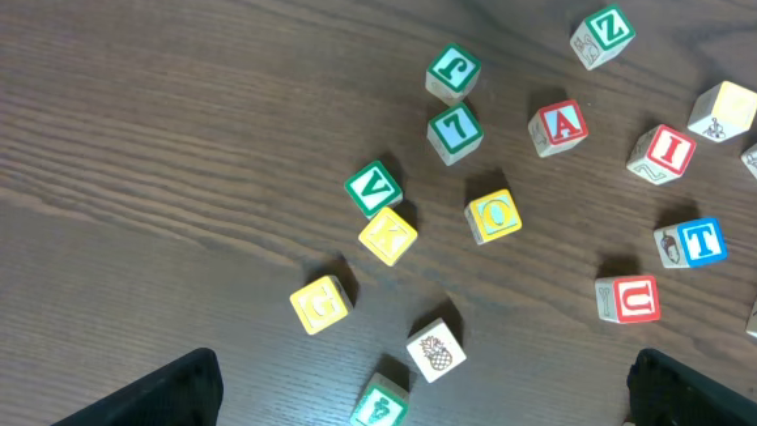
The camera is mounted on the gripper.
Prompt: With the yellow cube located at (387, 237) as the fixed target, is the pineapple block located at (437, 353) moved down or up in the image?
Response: up

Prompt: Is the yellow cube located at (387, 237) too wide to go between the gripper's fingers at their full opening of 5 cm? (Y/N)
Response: N

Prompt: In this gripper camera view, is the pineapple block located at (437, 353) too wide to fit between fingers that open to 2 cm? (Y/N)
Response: Y

